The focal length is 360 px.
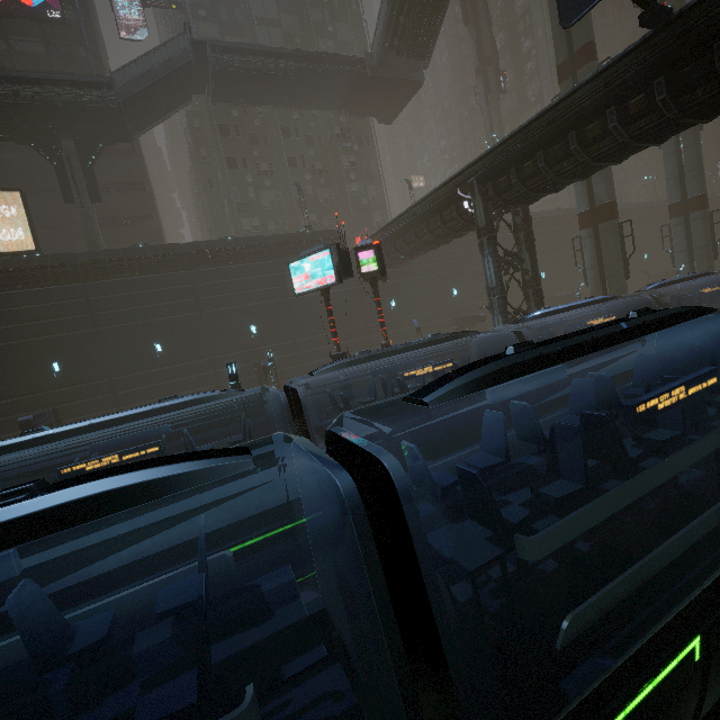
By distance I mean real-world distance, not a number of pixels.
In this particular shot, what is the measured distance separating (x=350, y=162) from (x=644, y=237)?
36989 millimetres

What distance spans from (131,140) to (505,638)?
34301mm

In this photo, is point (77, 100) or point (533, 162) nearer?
point (533, 162)

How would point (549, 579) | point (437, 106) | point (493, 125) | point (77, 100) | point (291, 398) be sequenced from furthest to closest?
1. point (437, 106)
2. point (493, 125)
3. point (77, 100)
4. point (291, 398)
5. point (549, 579)

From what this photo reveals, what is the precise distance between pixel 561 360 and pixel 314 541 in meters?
4.08

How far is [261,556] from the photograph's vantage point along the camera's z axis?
883 cm

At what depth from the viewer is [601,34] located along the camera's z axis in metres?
56.1

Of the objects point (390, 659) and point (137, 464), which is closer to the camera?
point (390, 659)

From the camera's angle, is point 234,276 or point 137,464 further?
point 234,276

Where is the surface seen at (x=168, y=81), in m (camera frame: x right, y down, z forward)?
(-13.45, -19.52, 25.23)

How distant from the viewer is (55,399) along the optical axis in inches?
838

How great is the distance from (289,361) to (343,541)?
24173mm

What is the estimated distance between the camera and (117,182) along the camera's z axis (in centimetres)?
3262

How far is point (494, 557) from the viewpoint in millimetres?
3822

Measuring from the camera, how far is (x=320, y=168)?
39531 mm

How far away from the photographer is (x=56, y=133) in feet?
79.3

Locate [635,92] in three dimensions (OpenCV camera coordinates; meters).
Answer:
(8.48, -8.24, 11.10)

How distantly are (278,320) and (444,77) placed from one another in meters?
68.1

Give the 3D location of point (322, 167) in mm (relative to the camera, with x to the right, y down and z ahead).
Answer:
(-4158, -21287, 39719)

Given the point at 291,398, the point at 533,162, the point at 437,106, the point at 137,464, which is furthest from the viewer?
the point at 437,106

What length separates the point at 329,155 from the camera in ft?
129

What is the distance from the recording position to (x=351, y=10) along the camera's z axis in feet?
134

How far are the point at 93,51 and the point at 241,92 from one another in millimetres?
15397
